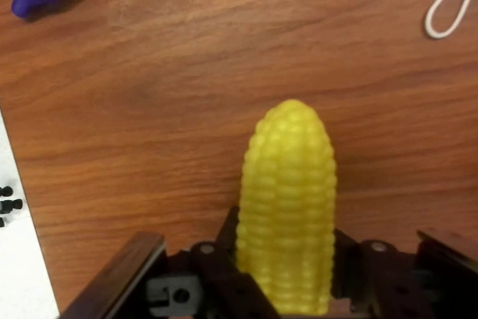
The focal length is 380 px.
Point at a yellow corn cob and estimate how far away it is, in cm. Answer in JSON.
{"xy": [288, 187], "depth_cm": 13.1}
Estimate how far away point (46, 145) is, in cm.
19.0
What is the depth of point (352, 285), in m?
0.131
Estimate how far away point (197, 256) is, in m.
0.124
